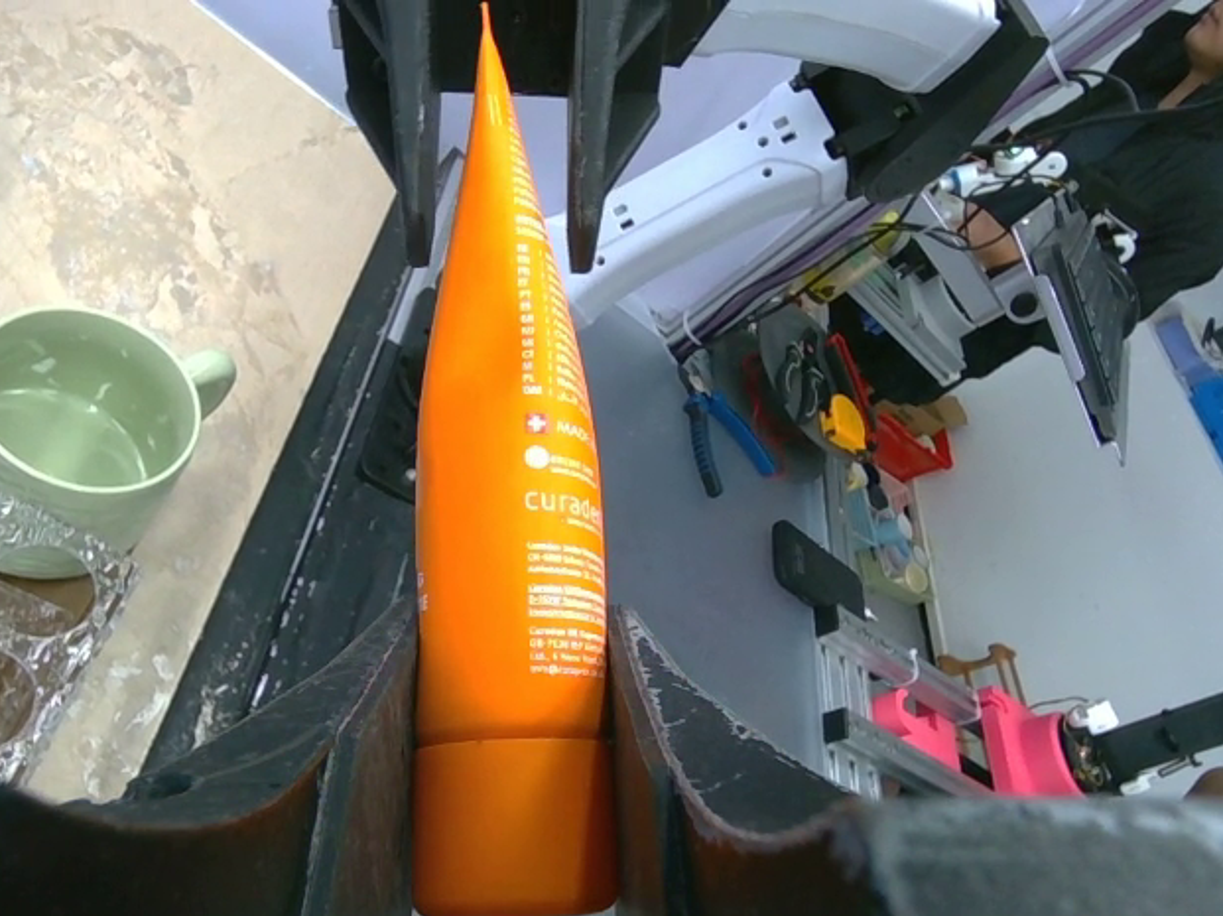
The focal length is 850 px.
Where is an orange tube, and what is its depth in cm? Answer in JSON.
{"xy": [514, 836], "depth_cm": 10.6}
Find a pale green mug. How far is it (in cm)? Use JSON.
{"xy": [69, 408], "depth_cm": 41.9}
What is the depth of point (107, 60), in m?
0.589
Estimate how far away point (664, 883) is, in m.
0.073
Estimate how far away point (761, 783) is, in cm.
7.3
